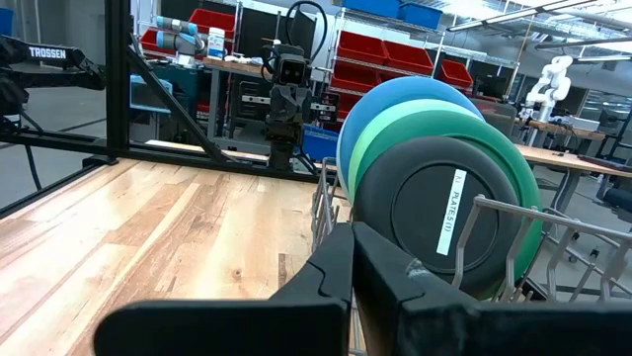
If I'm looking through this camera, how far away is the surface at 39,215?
17.4 inches
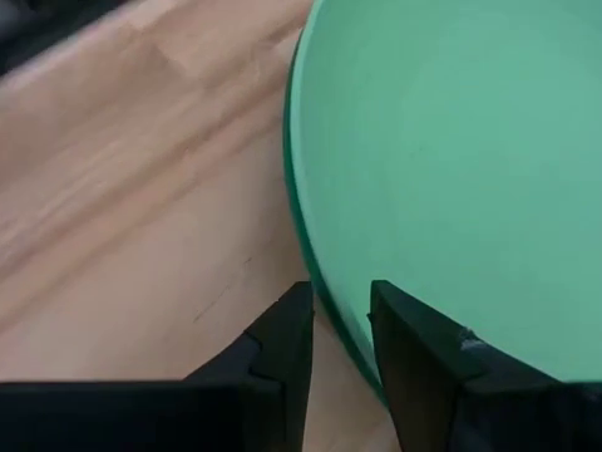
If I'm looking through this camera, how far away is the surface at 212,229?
5.9 inches
